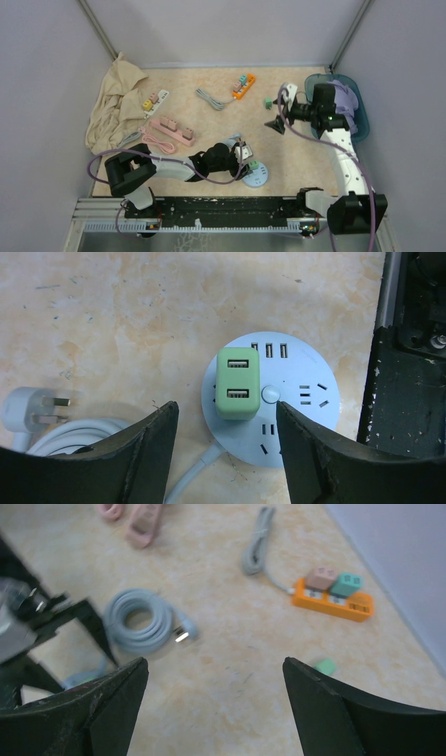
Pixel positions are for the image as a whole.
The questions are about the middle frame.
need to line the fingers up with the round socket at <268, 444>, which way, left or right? right
